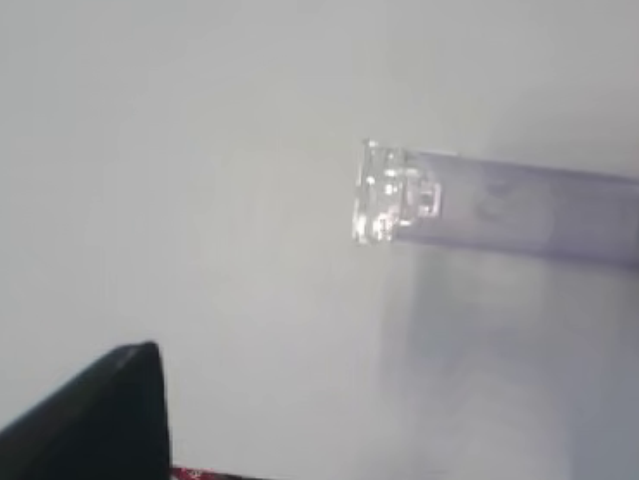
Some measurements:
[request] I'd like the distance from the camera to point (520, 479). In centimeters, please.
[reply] 31.3 cm
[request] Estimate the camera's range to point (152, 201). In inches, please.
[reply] 12.9 in
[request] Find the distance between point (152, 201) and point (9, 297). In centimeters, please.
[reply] 6.5 cm
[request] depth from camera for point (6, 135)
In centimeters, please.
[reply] 33.4 cm
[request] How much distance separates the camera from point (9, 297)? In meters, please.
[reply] 0.338 m
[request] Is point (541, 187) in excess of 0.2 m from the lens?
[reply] yes
